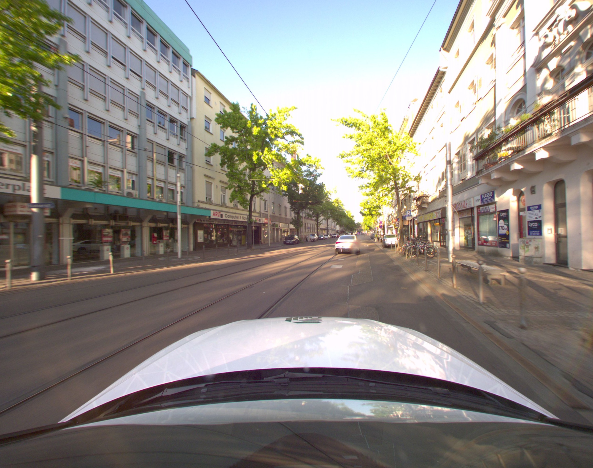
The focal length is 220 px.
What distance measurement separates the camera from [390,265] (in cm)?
1095

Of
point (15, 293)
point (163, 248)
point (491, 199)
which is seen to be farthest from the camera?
point (163, 248)

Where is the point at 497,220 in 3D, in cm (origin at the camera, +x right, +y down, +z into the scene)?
(1076, -64, 1211)

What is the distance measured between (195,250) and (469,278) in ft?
70.7

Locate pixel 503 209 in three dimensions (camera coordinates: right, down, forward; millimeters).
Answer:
(10673, -1190, 11677)

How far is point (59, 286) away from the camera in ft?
24.0

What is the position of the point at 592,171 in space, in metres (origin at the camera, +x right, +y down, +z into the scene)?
(9.69, -2.00, 7.38)

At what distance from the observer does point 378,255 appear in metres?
16.0

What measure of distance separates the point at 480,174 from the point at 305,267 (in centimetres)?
1060

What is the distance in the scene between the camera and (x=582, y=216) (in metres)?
7.56

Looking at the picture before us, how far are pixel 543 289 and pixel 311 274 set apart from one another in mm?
6318

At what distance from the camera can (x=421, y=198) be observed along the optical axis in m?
25.9

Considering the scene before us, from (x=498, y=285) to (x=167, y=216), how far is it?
21.8 meters

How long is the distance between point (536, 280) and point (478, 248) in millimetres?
8991

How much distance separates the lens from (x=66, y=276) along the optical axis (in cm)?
908

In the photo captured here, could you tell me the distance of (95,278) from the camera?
29.4 ft

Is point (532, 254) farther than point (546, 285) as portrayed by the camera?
Yes

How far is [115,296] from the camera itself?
5811 millimetres

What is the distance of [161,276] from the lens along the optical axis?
883 centimetres

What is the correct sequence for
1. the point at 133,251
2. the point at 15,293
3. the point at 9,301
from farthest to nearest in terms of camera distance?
the point at 133,251, the point at 15,293, the point at 9,301

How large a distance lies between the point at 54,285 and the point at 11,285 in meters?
1.85

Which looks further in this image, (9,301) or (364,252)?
(364,252)

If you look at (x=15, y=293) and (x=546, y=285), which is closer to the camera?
(x=546, y=285)
